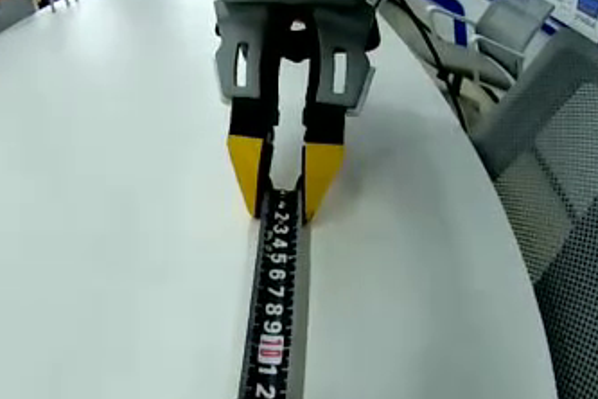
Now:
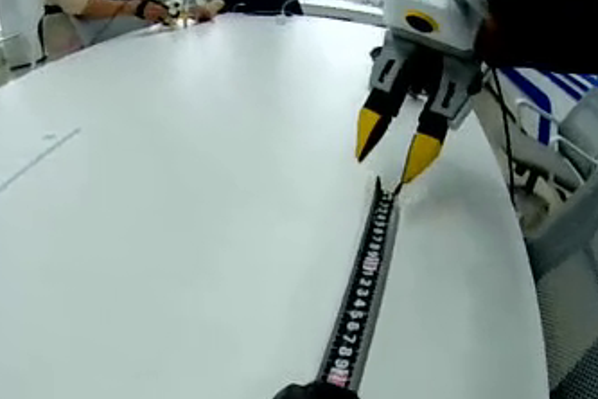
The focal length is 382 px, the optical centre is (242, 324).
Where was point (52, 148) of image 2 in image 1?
out of view
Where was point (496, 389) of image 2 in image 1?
[474, 322]
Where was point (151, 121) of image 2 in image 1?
[30, 107]
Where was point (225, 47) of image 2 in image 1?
[106, 12]
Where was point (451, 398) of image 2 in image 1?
[422, 347]
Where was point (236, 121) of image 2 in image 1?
[118, 81]
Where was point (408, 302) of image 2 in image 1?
[345, 238]
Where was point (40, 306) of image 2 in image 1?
out of view
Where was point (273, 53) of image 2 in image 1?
[157, 5]
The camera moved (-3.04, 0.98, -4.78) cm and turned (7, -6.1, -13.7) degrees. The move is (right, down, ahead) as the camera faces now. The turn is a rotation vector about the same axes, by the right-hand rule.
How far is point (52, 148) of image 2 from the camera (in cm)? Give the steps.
Same point in image 1: out of view, so can't triangulate
Depth by eye: about 44.6 cm
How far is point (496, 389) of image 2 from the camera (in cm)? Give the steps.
Same point in image 1: (474, 322)
Lens distortion: too large to triangulate
Depth by eye: about 21.7 cm
